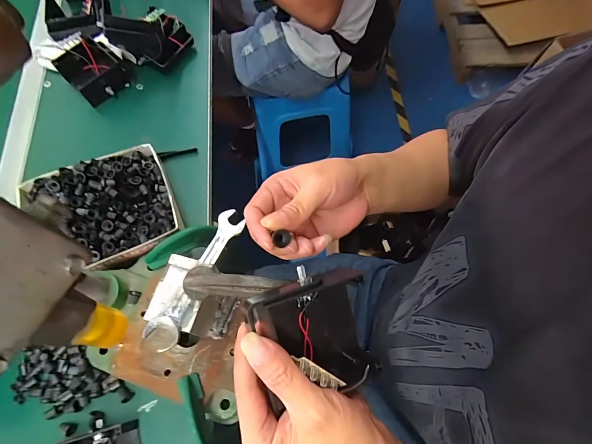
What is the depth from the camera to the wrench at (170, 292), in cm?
32.5
